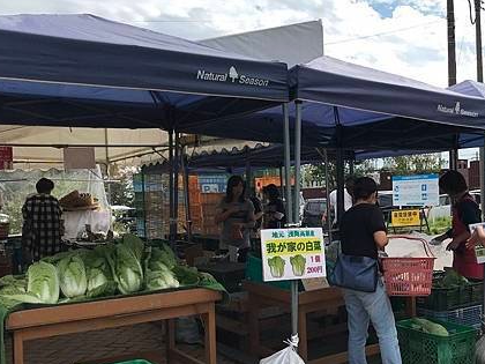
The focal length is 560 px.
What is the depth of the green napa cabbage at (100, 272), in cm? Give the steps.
Edge pixels: (98, 247), (100, 296)
Real size ≈ 34.5 cm
Size in the image = √((100 − 98)² + (296 − 247)²) = 49 px
Depth = focal length × real size ÷ size in the image = 560 × 34.5 ÷ 49 = 394.3 cm
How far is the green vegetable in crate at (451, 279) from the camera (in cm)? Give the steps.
Edge pixels: (433, 281), (468, 281)
Real size ≈ 33.0 cm
Size in the image = 468 − 433 = 35 px
Depth = focal length × real size ÷ size in the image = 560 × 33.0 ÷ 35 = 528.0 cm
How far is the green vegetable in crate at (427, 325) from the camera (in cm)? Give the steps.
Edge pixels: (411, 321), (449, 333)
Real size ≈ 34.1 cm
Size in the image = √((449 − 411)² + (333 − 321)²) = 40 px
Depth = focal length × real size ÷ size in the image = 560 × 34.1 ÷ 40 = 477.4 cm
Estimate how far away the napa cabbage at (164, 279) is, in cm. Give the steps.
Edge pixels: (144, 281), (178, 281)
Real size ≈ 24.6 cm
Size in the image = 178 − 144 = 34 px
Depth = focal length × real size ÷ size in the image = 560 × 24.6 ÷ 34 = 405.2 cm
